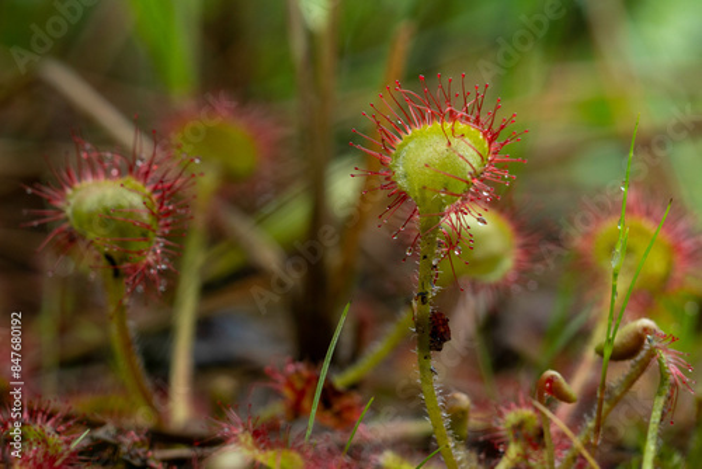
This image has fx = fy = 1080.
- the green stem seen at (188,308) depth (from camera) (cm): 14
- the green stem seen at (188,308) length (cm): 3
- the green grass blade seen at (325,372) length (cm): 1
